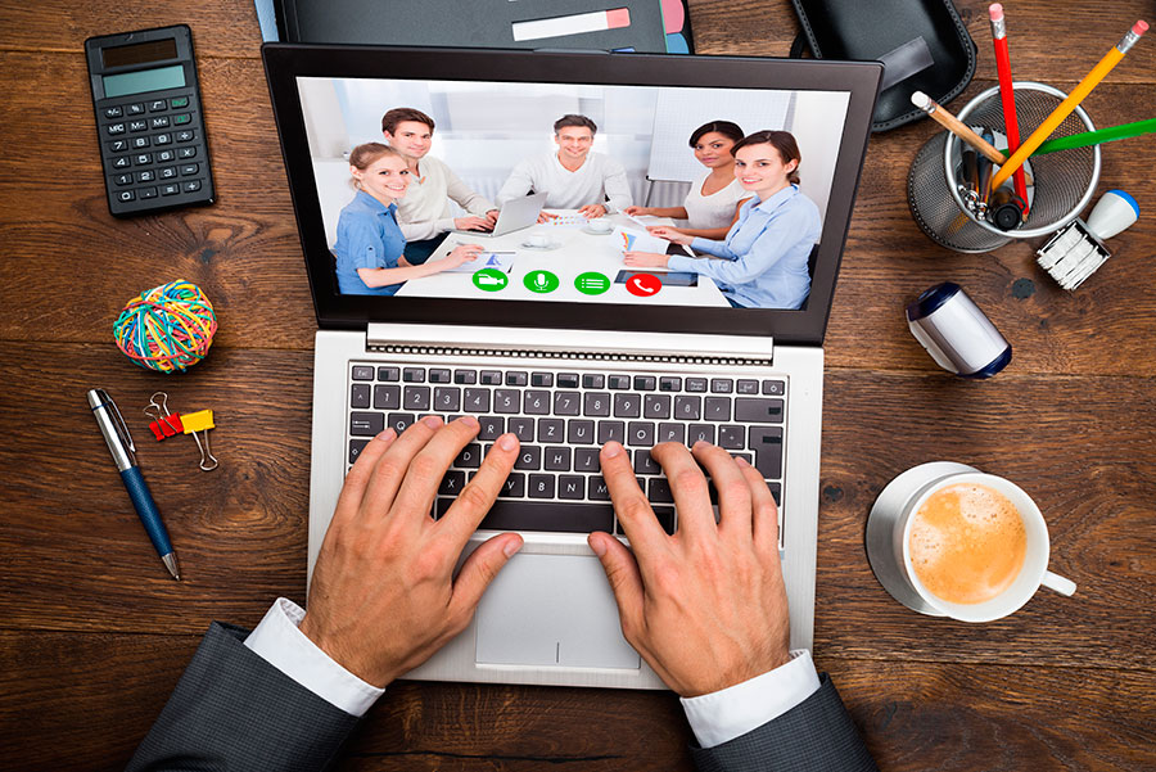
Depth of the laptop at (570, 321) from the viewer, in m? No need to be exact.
Around 0.55 m.
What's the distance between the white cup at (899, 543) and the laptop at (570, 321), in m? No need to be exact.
Around 0.24 m.
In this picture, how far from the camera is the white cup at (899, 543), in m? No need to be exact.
Around 0.53 m.
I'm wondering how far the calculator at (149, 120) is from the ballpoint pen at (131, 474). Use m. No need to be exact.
Around 0.23 m.
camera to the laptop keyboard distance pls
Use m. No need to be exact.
Around 0.55 m.
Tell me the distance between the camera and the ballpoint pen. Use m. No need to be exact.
Around 0.58 m.
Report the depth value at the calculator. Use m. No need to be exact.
Around 0.59 m.
